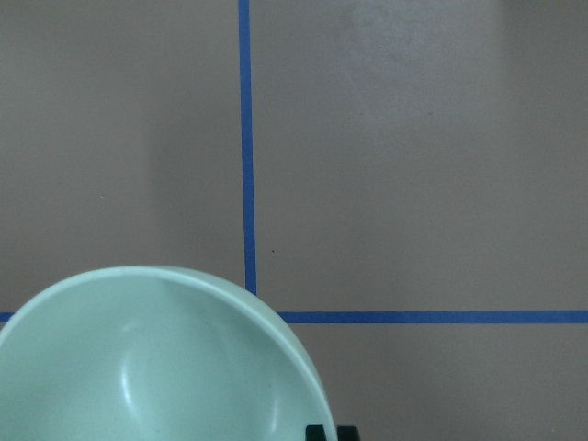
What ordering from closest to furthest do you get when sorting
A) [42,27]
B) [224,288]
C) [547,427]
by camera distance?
[224,288], [547,427], [42,27]

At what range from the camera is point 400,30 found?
0.351 m

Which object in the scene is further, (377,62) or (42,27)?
(42,27)

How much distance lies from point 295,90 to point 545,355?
0.294 meters

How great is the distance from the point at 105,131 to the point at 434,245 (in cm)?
31.5

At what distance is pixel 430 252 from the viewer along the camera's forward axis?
345 millimetres

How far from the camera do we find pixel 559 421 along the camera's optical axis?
326 millimetres

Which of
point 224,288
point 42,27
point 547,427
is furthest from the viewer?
point 42,27

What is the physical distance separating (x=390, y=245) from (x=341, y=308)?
6.7cm

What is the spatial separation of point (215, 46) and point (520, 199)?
0.948 feet

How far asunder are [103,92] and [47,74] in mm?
65

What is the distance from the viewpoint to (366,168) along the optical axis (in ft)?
1.163

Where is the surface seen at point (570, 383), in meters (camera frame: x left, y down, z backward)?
(-0.212, 0.127, -0.325)

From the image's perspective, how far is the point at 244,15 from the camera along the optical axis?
376 mm

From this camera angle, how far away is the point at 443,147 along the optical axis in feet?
1.127

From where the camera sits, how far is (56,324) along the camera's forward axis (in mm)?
178

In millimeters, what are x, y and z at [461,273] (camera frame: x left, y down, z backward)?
(-134, 44, -340)

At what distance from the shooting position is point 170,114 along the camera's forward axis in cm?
38.7

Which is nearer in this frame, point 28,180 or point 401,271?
point 401,271

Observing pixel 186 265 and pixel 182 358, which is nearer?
pixel 182 358

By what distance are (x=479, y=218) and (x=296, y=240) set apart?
14.9 centimetres

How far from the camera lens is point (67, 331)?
0.595 ft

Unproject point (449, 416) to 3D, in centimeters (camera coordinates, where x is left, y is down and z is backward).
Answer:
(-12.5, 15.9, -34.1)
